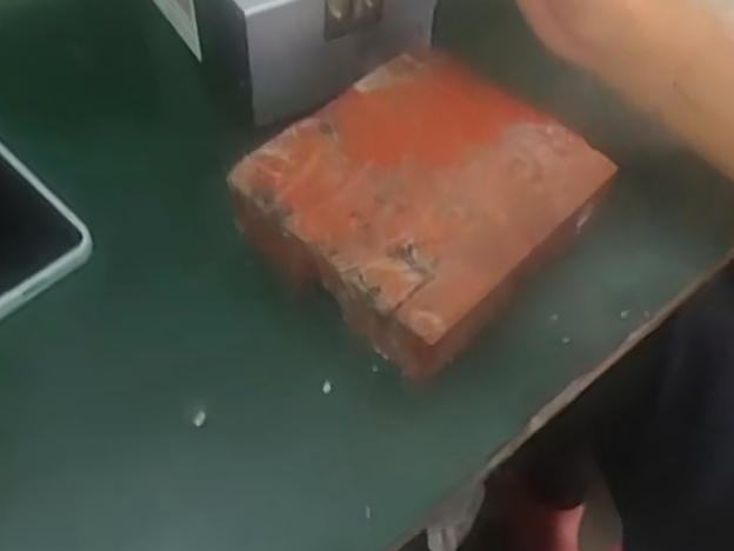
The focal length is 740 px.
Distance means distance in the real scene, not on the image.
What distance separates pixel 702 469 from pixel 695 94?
0.243 m

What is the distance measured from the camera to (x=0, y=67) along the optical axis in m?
0.429

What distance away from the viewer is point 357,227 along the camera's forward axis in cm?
33.2

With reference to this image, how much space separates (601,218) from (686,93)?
0.075 m

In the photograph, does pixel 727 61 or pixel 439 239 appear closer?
pixel 439 239

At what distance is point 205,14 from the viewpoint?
15.25 inches

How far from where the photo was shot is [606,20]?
0.357 meters

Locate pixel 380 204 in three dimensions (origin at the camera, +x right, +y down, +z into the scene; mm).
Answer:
(6, -32, 338)

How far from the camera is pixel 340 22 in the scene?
387 mm

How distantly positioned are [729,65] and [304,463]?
11.25 inches

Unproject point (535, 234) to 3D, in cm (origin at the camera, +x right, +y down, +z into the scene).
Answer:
(7.6, -1.8, 33.4)

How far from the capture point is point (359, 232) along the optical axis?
33.1cm

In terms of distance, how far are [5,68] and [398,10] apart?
0.749ft

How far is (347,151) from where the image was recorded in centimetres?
35.7

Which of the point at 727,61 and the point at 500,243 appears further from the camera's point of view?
the point at 727,61

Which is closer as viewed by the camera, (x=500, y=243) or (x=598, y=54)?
(x=500, y=243)

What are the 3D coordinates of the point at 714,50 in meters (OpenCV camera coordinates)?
(0.175, -0.113, 0.374)

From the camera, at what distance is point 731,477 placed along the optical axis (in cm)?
47.5

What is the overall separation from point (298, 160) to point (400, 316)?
0.310ft

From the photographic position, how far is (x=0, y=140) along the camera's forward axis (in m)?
0.391

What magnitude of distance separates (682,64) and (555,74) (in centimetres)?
6.3
